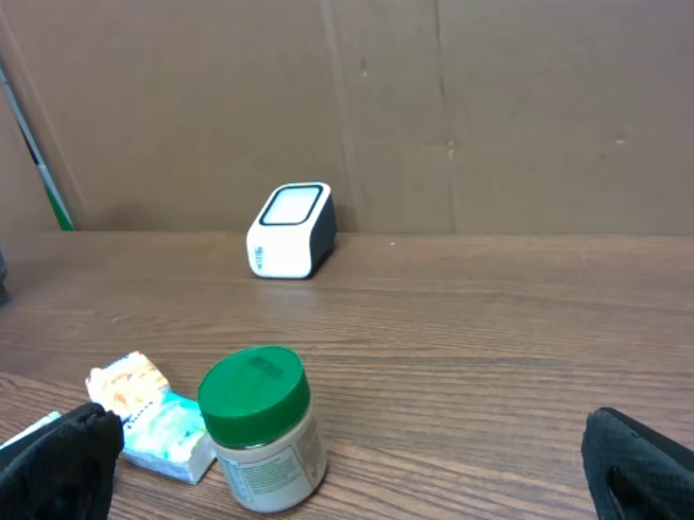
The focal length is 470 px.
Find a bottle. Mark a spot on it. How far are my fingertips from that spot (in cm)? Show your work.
Where the fingertips would meet: at (359, 430), depth ≈ 9.5 cm
Bottle: at (253, 392), depth ≈ 27.3 cm
Ahead = object depth - fingertip depth = 27.3 - 9.5 = 17.8 cm
Right of the fingertips ≈ -6.2 cm
Down from the fingertips ≈ 4.4 cm
Straight-line distance = √(ahead² + right² + down²) = √(17.8² + (-6.2)² + 4.4²) = 19.4 cm
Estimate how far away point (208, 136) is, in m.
0.743
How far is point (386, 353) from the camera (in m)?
0.426
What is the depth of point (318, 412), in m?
0.368
